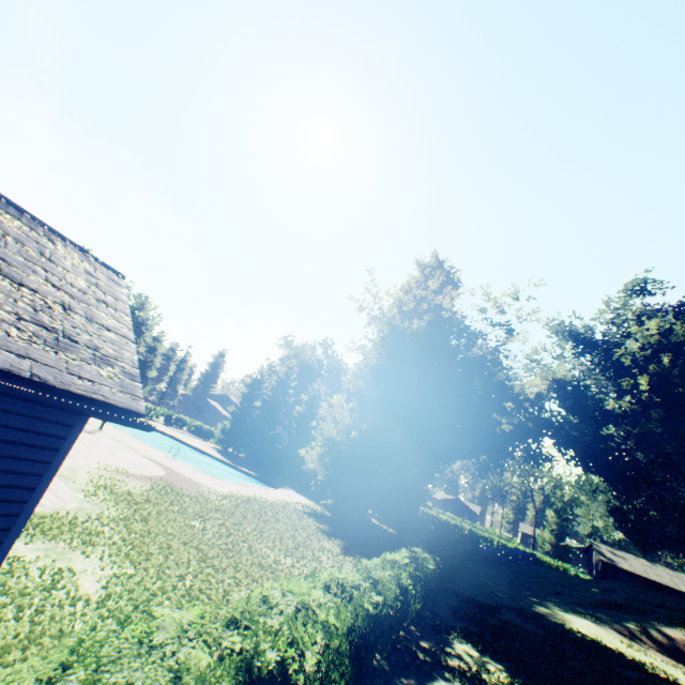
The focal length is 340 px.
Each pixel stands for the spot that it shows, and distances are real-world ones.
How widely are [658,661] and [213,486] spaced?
2293 cm

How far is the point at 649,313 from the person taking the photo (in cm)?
3403

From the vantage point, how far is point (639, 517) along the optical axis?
4588cm

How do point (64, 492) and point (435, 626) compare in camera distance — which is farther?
point (435, 626)

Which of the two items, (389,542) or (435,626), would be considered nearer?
(435,626)

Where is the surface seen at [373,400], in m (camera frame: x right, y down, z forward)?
(2.52, 4.82, 28.33)

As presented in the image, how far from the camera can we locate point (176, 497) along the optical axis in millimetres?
14906

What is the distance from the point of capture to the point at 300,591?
5703mm

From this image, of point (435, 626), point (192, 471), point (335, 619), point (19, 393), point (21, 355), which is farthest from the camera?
point (192, 471)

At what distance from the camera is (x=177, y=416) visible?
50906 millimetres

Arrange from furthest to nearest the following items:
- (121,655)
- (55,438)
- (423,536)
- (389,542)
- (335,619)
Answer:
(423,536) → (389,542) → (335,619) → (55,438) → (121,655)

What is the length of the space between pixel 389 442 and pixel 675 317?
114ft

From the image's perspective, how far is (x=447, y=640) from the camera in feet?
35.4

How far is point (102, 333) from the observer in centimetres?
559

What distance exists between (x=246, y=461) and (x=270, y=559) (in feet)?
102

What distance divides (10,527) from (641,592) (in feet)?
132

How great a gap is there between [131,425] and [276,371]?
2296 inches

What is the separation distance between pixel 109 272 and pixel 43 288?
2.03 m

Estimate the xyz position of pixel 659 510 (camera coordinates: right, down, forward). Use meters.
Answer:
(41.26, 21.78, 44.53)

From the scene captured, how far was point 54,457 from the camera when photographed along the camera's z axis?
14.9 feet

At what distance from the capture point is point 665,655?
675 inches

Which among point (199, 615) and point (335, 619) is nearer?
point (199, 615)

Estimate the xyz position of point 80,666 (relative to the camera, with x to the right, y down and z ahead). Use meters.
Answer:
(-2.15, 2.65, 2.81)
